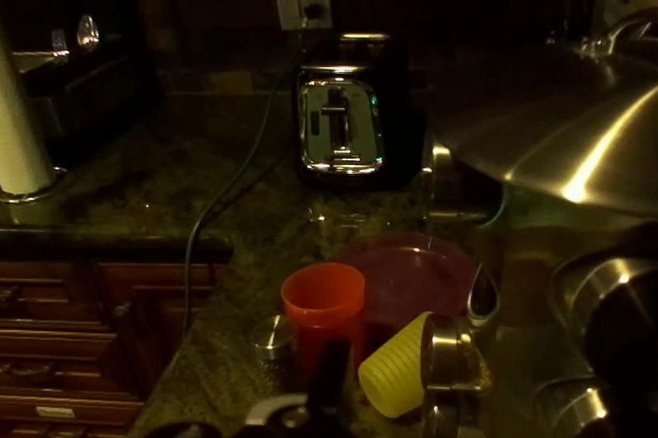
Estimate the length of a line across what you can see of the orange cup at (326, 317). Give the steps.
Actual size ≈ 6.1 cm
Edges: (295, 324), (362, 310)
Apparent size = √((362 - 295)² + (324 - 310)²) = 68 px
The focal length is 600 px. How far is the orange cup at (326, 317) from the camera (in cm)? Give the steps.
Distance = focal length · actual size / apparent size = 600 · 6.1 / 68 = 53.8 cm
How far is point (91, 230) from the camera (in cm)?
88.6
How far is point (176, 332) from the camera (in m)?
0.99
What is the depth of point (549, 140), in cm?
19.4
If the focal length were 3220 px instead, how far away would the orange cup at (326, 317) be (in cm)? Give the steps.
Distance = focal length · actual size / apparent size = 3220 · 6.1 / 68 = 288.9 cm
